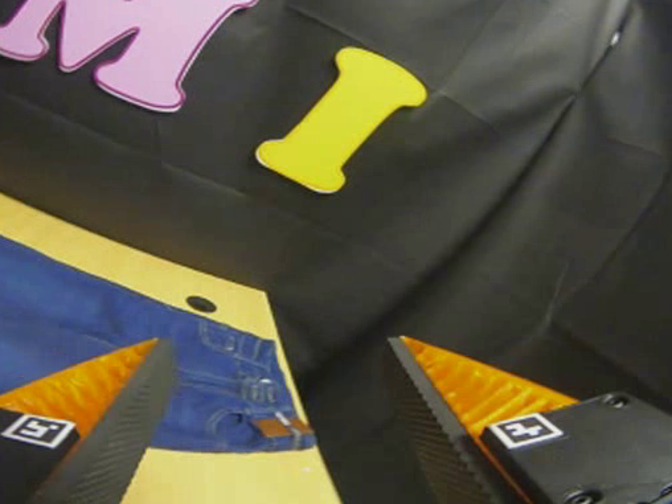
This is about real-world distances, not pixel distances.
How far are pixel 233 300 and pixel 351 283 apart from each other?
0.22 metres

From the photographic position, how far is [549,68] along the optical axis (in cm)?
64.1

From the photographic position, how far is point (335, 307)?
0.81 metres

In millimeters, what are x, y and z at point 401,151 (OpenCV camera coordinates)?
(111, -184, 674)

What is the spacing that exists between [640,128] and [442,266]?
0.49 meters

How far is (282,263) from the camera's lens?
751 millimetres

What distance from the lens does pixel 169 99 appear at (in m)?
0.54

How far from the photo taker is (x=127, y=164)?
58.3 centimetres

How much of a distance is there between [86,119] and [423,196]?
0.58 m

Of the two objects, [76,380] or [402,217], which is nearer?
[76,380]

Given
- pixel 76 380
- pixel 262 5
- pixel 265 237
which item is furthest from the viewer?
pixel 265 237

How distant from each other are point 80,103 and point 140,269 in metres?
0.32

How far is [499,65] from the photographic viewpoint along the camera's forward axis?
2.056 feet

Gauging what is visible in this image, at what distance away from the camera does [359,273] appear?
780 millimetres

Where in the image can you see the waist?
(238, 396)

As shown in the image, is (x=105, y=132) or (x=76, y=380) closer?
(x=76, y=380)

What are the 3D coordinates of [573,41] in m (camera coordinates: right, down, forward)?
(0.478, -0.423, 0.624)

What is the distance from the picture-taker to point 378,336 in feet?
2.66
